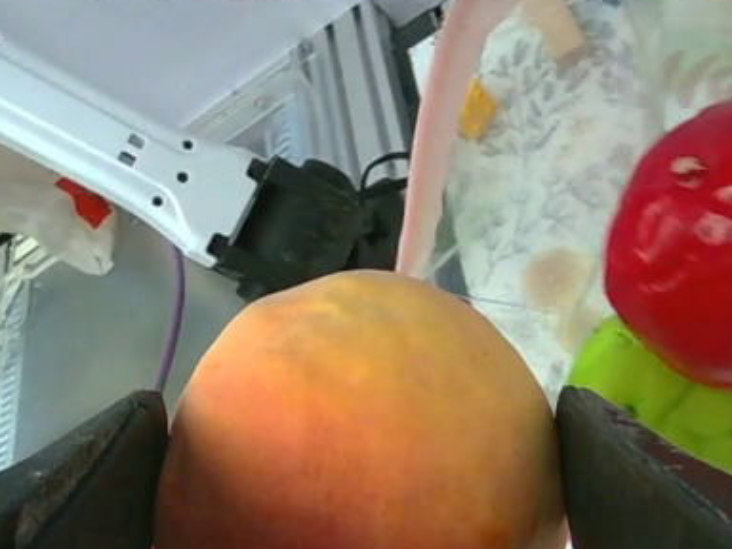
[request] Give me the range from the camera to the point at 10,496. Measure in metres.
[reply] 0.091 m
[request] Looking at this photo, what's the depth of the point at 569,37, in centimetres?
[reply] 56.0 cm
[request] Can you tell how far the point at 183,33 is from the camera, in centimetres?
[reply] 75.8 cm
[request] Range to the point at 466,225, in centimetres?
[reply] 56.0 cm
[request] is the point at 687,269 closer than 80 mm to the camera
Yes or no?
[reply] No
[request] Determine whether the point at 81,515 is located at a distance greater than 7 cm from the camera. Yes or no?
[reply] Yes
